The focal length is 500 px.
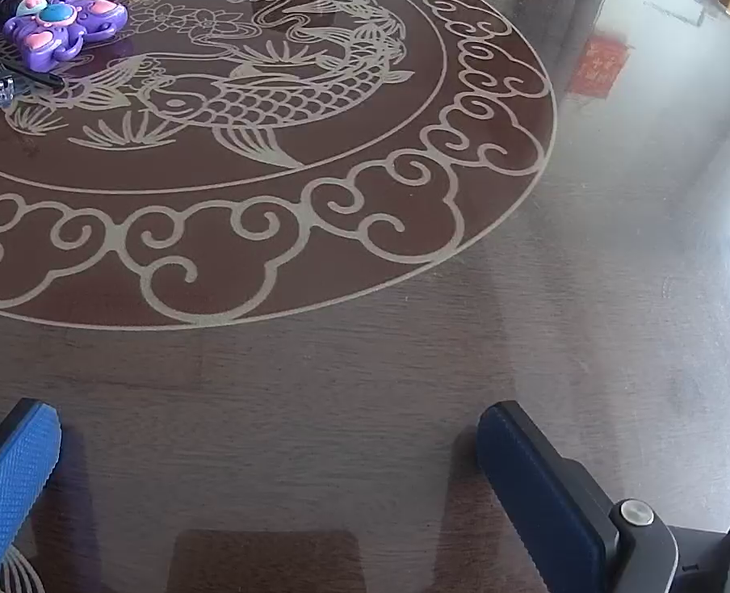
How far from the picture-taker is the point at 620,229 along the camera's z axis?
17.2cm

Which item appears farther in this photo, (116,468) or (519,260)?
(519,260)

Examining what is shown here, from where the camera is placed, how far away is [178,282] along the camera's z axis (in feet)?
0.428

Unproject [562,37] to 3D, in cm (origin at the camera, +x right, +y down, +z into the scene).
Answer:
(12.8, -15.2, 25.9)

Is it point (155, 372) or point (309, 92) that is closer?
point (155, 372)

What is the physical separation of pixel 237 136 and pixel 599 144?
0.157m

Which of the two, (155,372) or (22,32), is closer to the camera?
(155,372)

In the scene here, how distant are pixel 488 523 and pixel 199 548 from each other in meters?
0.067

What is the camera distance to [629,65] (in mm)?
258

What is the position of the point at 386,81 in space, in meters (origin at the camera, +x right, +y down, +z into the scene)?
(0.012, -0.090, 0.197)

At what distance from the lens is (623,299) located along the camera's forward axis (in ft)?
0.504

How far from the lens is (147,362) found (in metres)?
0.117

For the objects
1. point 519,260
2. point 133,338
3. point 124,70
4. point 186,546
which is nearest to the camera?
point 186,546

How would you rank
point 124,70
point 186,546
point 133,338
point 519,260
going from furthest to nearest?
point 124,70 → point 519,260 → point 133,338 → point 186,546

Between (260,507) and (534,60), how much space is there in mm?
243

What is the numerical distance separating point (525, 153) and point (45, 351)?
0.590 ft

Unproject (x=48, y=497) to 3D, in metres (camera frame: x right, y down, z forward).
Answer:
(-0.071, 0.049, 0.093)

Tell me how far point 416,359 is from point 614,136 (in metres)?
0.158

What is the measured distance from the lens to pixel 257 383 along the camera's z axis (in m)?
0.119

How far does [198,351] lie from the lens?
121mm

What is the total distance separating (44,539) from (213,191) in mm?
113

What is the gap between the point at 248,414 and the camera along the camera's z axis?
115 mm

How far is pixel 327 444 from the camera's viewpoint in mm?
114
